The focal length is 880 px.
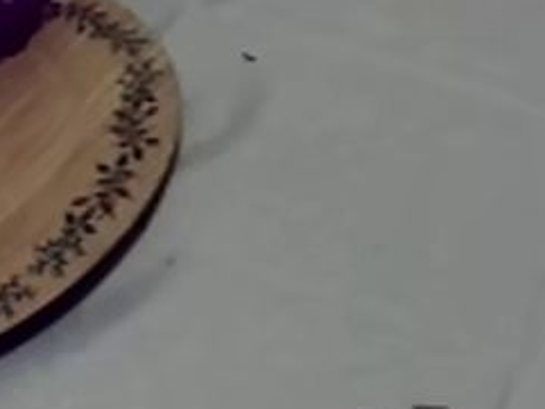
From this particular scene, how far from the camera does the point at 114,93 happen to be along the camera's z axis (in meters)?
0.40

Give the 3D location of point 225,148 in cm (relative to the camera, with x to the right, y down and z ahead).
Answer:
(-2.1, -2.5, 38.8)

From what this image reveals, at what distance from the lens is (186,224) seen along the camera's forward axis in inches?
13.89

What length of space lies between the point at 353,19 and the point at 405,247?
16.9 cm

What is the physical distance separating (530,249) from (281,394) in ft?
0.43

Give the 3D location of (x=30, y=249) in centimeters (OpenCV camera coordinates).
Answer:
(-9.2, 1.6, 32.5)

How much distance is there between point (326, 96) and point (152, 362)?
173 millimetres

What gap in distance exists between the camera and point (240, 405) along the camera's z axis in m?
0.30

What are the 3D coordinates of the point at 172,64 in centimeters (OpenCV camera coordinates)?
(-4.9, -6.7, 42.0)

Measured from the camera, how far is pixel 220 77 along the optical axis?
42.4cm

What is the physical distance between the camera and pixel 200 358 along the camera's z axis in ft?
1.01

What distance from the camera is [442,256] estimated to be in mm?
354

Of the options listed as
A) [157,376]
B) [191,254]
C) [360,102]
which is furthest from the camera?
[360,102]

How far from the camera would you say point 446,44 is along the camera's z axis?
0.46 m

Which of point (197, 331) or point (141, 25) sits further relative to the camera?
point (141, 25)

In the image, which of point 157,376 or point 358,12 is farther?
point 358,12

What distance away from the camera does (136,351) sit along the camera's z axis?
1.008 ft

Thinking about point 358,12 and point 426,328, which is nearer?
point 426,328

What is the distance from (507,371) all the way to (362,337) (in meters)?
0.06

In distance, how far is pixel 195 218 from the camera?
0.36 meters

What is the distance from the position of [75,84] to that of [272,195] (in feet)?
0.36

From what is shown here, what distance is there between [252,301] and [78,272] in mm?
66

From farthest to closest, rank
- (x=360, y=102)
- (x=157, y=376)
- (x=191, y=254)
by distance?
(x=360, y=102) → (x=191, y=254) → (x=157, y=376)
